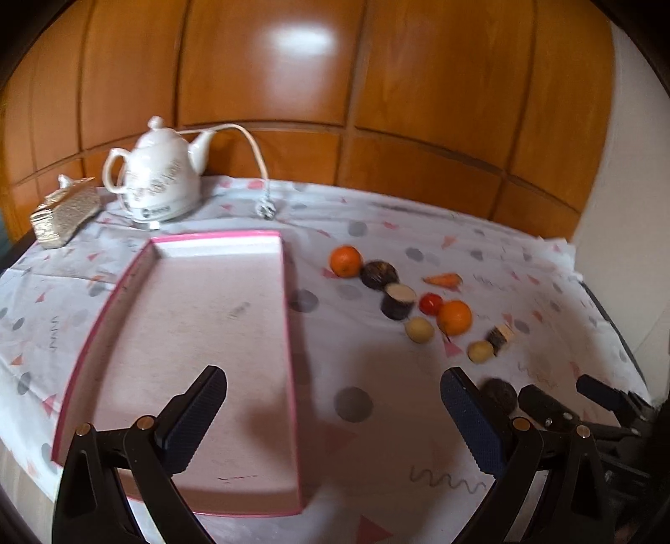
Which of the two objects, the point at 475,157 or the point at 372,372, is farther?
the point at 475,157

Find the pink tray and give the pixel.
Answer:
(289, 335)

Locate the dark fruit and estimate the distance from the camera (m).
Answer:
[498,396], 0.178 m

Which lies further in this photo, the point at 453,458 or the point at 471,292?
the point at 471,292

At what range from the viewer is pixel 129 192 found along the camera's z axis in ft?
1.040

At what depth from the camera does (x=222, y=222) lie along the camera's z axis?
0.350m

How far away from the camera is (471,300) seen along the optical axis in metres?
0.324

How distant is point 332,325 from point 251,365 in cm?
8.7

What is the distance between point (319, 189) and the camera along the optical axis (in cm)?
48.0

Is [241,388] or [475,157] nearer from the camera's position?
[241,388]

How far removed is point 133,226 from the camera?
1.190ft

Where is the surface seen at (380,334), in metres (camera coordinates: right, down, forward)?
(0.047, 0.042, 0.248)

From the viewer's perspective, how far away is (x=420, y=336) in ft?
0.786

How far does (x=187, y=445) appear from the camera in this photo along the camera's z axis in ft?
0.212

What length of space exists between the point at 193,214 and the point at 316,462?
17.25 inches

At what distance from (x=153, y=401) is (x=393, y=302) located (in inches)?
9.53

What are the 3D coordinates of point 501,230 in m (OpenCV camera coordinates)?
(0.425, -0.154, 0.531)

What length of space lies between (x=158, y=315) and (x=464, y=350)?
323 mm

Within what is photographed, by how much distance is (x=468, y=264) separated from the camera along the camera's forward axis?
39.8 cm
